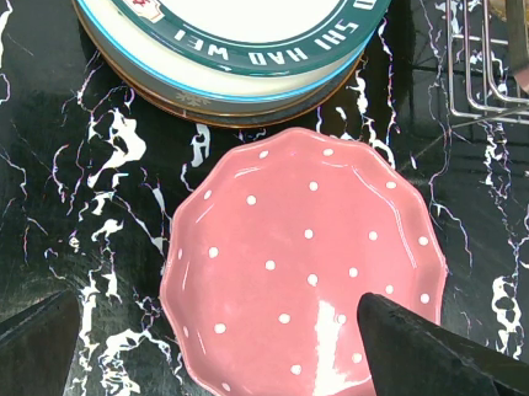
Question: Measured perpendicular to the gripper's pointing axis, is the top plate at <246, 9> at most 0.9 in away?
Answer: yep

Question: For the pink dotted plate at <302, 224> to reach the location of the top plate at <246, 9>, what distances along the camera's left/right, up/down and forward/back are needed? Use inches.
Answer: 1.5 in to the left; 4.9 in up; 1.8 in back

